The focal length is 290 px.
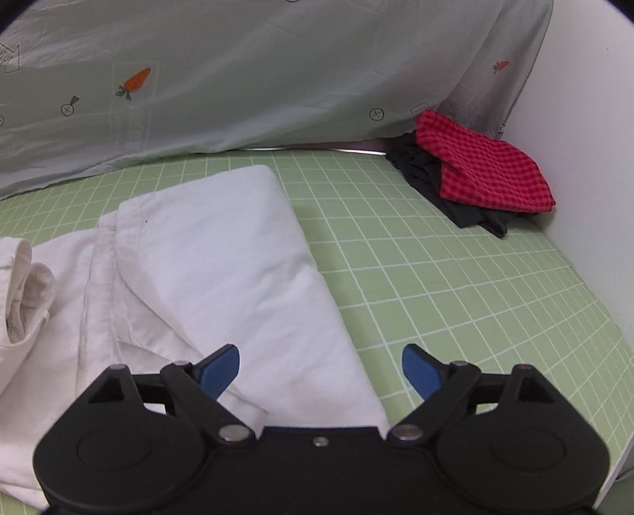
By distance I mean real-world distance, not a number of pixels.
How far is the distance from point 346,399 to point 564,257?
53.3cm

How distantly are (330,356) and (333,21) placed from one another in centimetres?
44.0

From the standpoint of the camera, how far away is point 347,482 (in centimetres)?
4.1

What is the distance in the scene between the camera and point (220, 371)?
108 mm

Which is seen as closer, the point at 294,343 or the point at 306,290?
the point at 294,343

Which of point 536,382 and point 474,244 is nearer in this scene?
point 536,382

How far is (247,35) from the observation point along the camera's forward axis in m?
0.304

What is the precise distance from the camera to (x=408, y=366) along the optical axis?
119 millimetres

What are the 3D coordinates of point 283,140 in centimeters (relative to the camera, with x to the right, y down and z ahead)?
(-6.9, -23.2, 46.8)

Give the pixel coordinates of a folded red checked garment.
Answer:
(487, 170)

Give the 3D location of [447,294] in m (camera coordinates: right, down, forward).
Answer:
(0.135, 0.022, 0.304)

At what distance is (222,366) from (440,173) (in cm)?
46.0

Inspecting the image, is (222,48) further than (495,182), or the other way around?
(495,182)

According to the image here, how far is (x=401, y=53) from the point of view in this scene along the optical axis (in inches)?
14.57

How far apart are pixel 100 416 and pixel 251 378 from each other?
13.7cm

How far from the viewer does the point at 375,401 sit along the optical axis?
18.2 cm

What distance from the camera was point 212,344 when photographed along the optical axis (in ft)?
0.627

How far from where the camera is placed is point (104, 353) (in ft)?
0.558
